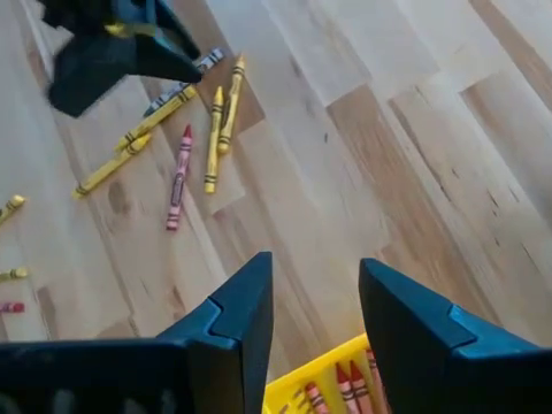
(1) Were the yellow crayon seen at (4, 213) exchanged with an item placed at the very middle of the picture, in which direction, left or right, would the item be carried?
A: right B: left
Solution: B: left
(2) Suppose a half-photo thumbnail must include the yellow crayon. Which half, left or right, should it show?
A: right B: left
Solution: B: left
